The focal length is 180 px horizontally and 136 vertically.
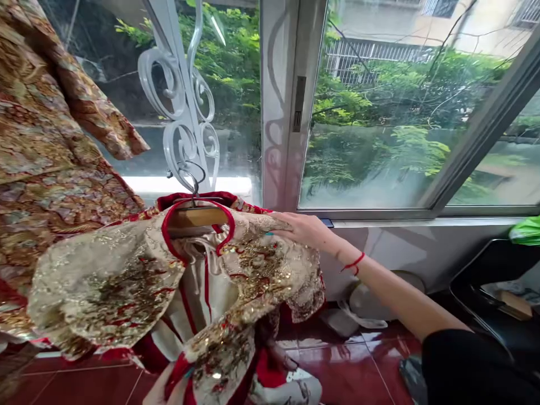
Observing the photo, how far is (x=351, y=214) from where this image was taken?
2.744ft

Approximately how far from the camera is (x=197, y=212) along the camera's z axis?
0.305 metres

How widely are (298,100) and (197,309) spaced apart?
786 mm

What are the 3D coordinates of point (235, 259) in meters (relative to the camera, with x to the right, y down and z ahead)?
(-0.061, 0.140, 0.339)

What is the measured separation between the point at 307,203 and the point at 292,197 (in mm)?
89

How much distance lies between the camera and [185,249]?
1.032ft

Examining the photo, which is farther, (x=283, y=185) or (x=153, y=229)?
(x=283, y=185)

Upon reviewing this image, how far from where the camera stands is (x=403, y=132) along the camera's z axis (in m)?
1.784

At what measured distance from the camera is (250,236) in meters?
0.324

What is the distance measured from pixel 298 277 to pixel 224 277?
0.141m

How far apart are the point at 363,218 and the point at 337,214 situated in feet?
0.471

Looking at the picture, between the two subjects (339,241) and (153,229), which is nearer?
(153,229)

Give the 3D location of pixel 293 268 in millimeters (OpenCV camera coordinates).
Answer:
(48, 177, 362)

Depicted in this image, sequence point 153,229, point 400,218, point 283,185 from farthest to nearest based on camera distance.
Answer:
point 400,218, point 283,185, point 153,229

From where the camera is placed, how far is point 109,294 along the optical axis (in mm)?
298

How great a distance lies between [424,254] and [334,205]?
795 millimetres

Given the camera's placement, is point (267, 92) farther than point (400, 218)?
No

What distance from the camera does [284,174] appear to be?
26.70 inches

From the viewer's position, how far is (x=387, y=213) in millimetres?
863

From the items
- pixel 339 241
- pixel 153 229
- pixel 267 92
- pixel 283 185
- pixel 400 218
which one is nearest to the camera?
pixel 153 229

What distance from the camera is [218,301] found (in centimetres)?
39.3

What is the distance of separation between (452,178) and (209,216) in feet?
3.404

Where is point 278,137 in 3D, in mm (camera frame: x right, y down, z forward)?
(31, -286, 592)
